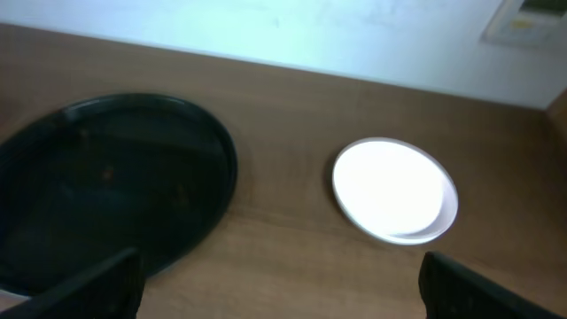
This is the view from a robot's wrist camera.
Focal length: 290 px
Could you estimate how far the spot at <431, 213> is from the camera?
Roughly 44.2 centimetres from the viewpoint.
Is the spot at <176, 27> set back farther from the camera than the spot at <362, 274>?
Yes
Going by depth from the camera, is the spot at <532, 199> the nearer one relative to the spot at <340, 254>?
No
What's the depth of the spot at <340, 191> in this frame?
That's 44.0 centimetres.
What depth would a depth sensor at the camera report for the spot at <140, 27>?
It's about 65.3 centimetres away.
